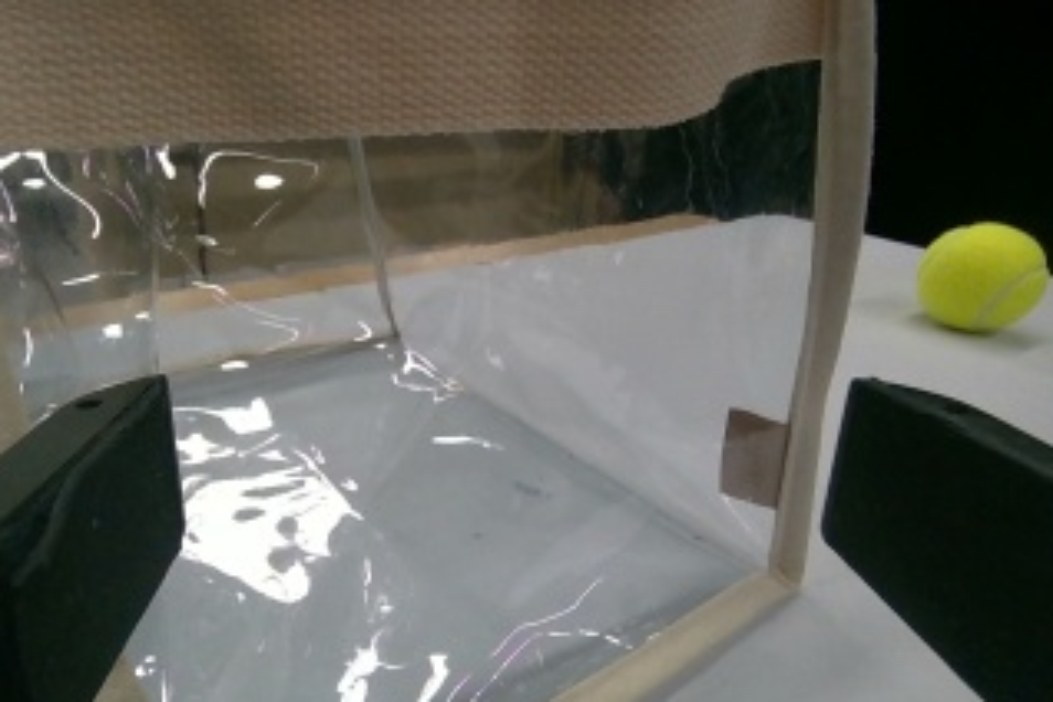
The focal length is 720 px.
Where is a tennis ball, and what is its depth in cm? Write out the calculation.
Pixel: (985, 279)
Endpoints: (985, 223), (985, 332)
Apparent span = 332 - 223 = 109 px
Actual span: about 6.8 cm
Distance = focal length * actual span / apparent span = 720 * 6.8 / 109 = 44.9 cm
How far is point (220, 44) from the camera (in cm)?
11.5
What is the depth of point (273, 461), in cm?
29.6
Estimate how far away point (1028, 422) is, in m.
0.35
